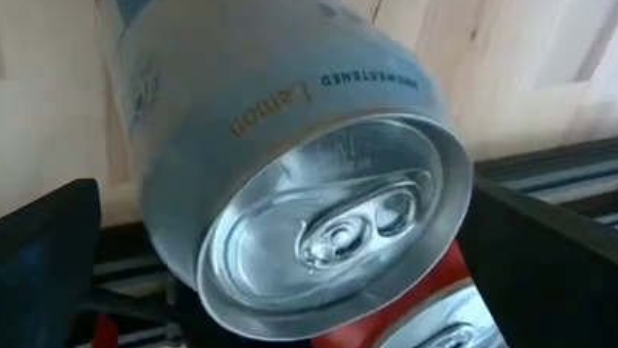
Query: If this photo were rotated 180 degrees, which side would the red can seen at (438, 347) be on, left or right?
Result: Left.
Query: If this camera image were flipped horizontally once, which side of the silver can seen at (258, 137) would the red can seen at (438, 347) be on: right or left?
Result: Left.
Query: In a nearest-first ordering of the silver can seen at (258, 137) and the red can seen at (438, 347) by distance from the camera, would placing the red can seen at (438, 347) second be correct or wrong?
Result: Correct.
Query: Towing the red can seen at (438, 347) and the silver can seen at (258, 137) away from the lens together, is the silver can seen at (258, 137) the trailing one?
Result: Yes.
